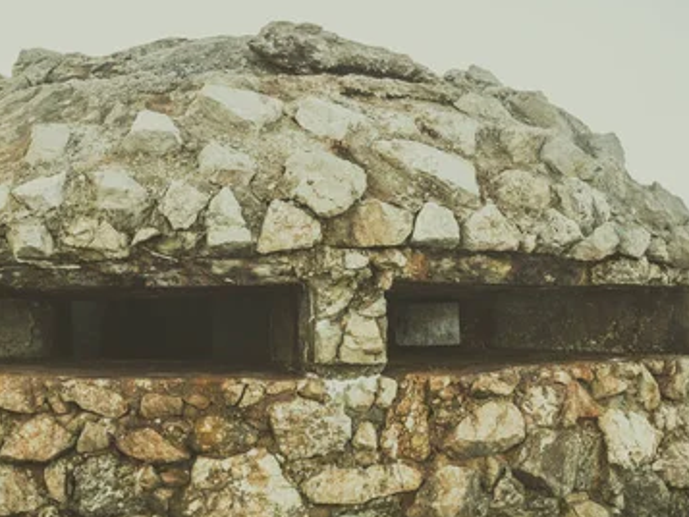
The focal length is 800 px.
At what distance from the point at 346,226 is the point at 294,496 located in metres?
0.96

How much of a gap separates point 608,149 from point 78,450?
326cm

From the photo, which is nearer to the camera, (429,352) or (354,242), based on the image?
(354,242)

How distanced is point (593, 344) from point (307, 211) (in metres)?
1.85

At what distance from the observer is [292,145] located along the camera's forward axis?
3.09 metres

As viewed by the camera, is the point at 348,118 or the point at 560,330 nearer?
the point at 348,118

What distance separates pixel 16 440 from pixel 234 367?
0.92 metres

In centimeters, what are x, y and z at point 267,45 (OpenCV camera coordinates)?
(-37, -101, 381)

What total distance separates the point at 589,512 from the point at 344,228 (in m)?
1.43

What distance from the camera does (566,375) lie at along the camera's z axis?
3087mm

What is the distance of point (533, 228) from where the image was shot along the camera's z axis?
124 inches

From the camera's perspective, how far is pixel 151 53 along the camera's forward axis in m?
4.10

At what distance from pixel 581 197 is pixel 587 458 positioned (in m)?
1.06

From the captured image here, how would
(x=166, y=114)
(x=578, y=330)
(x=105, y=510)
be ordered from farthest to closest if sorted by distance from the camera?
(x=578, y=330)
(x=166, y=114)
(x=105, y=510)

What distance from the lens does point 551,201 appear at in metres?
3.29

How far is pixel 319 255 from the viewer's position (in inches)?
111

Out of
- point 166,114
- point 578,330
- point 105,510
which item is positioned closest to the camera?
point 105,510

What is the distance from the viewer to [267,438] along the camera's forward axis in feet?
8.89

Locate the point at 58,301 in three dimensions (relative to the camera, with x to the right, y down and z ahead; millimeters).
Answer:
(-1420, 215, 3871)

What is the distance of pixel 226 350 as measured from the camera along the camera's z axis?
167 inches

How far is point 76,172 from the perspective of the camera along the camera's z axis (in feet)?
9.52

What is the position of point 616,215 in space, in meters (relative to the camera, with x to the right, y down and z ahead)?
(1.16, -0.18, 3.49)

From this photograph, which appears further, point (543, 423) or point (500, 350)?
point (500, 350)
